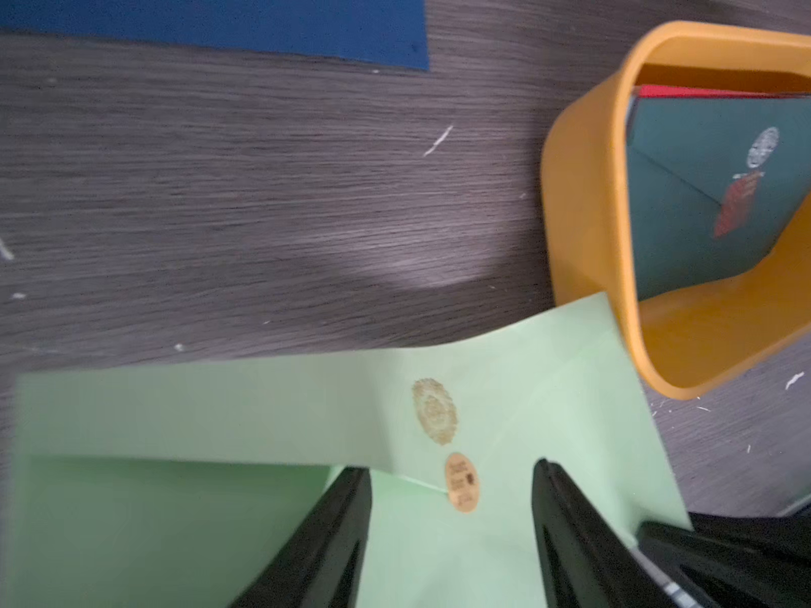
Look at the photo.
Question: What is the separation between the fingertips and the envelope at pixel (726, 161) in centimeters? Number only.
Answer: 21.5

Question: How far forward until the jaws are level with the mustard-yellow plastic tub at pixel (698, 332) in centimeters? Number only.
Answer: 12.4

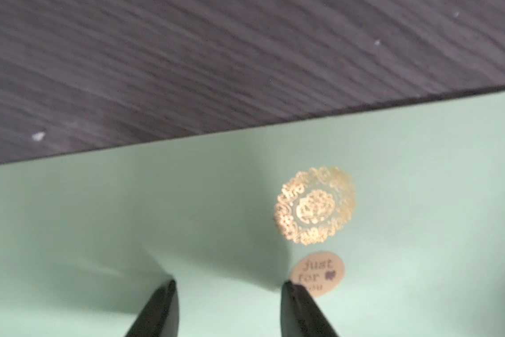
Question: What is the separation between the fingertips and the light green envelope in centimeters? Number only.
Answer: 5.5

Question: How far forward until the jaws are level with the round sticker at pixel (319, 272) in centimeters? Number only.
Answer: 0.7

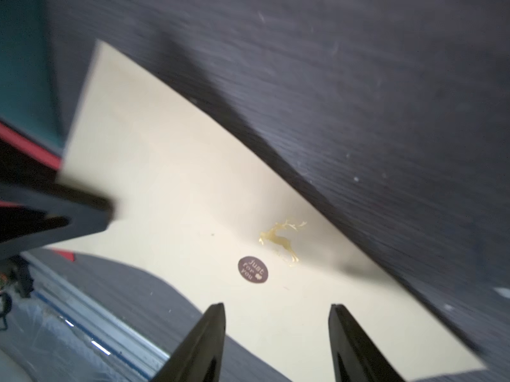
Question: What is the separation between the fingertips and the cream envelope in centimeters? Number only.
Answer: 7.6

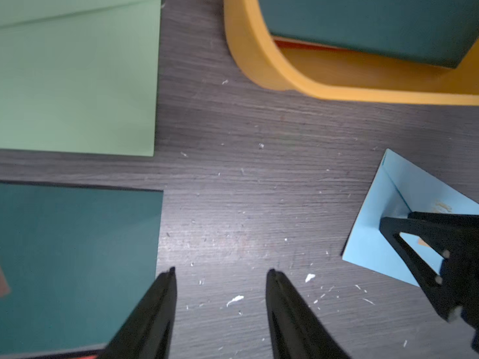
Question: What is the separation between the fingertips and the dark green paper envelope at pixel (73, 237) in centimeters? Number only.
Answer: 10.6

